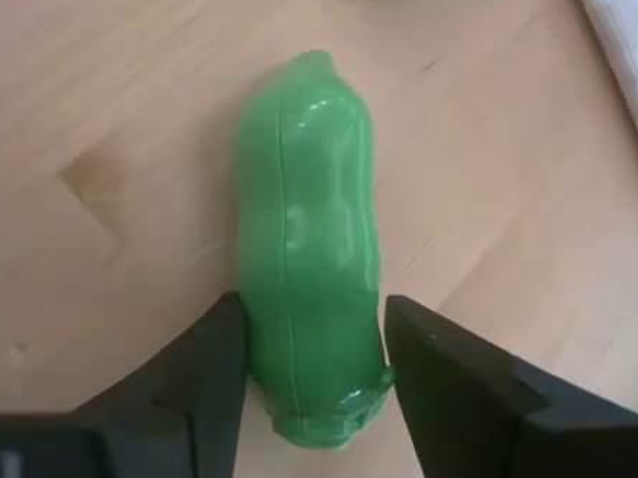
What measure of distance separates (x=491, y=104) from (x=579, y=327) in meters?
0.092

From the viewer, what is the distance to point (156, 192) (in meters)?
0.099

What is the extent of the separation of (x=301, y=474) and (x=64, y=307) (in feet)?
0.251

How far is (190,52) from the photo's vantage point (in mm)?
100

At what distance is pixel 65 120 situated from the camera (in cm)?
8.8

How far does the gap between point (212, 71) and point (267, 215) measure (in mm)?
38

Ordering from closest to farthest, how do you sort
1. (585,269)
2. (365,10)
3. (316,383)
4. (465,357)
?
(465,357) → (316,383) → (365,10) → (585,269)

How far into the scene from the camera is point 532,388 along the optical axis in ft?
0.216

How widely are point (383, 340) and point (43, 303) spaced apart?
0.073 meters

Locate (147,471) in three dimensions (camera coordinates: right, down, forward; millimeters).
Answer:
(-16, 22, 42)

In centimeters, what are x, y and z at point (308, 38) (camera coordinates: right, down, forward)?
(-0.3, -5.0, 11.5)

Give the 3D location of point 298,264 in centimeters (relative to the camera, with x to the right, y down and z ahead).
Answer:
(-0.4, 0.5, 9.0)

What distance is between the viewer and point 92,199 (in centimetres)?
9.2

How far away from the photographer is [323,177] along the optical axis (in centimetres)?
9.0

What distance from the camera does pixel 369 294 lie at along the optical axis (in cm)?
9.7

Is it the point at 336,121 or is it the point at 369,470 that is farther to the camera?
the point at 369,470

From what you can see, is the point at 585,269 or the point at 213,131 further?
the point at 585,269

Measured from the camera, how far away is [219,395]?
0.070 m

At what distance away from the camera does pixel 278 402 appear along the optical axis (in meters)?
0.095

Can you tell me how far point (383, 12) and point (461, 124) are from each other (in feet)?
0.132

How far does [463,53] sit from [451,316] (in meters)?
0.078

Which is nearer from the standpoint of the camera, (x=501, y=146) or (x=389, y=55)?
(x=389, y=55)

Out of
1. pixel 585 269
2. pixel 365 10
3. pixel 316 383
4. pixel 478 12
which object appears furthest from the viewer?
pixel 585 269
